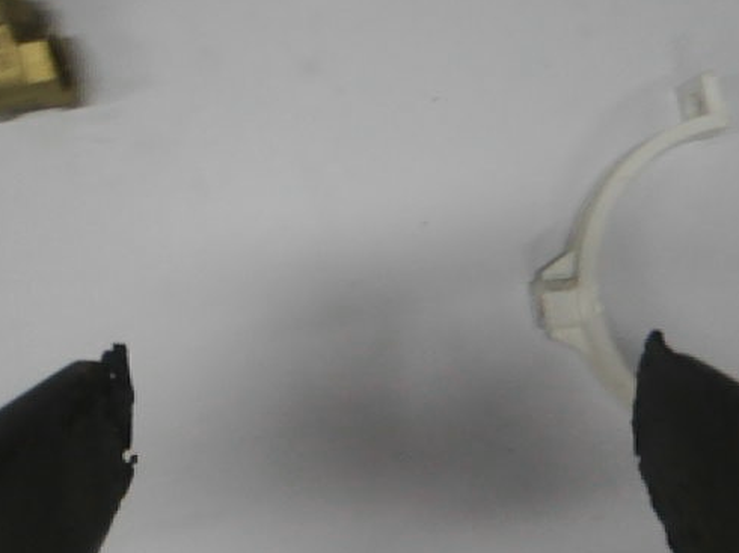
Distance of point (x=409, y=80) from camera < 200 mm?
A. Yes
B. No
B.

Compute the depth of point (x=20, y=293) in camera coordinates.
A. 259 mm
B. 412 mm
A.

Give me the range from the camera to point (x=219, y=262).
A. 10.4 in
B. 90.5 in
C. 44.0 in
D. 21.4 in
A.

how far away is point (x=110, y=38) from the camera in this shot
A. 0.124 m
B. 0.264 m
B.

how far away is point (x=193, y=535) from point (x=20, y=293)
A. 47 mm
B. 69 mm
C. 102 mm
C.

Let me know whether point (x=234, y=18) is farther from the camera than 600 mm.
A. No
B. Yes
A.

